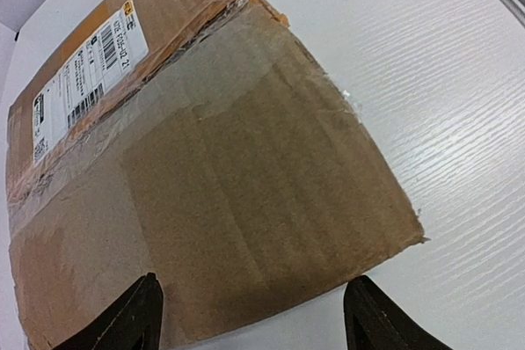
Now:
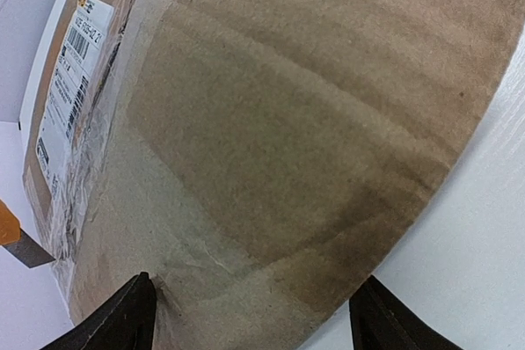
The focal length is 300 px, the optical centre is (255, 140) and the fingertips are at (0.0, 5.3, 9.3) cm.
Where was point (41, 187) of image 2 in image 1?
[26, 136]
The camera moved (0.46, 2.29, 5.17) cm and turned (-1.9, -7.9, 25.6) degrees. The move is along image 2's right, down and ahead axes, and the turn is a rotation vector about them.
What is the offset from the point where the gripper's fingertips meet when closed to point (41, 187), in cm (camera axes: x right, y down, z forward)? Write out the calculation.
In image 1: (26, 136)
Lens distortion: too large to triangulate
Estimated depth ≈ 17.6 cm
Right of the camera ≈ -15.3 cm
Down from the camera ≈ 3.4 cm
From the fingertips = (right, down, depth) − fingertips = (-15.3, 3.4, 17.6) − (0.0, 5.3, 9.3) = (-15.3, -1.9, 8.3) cm
Between the fingers? no
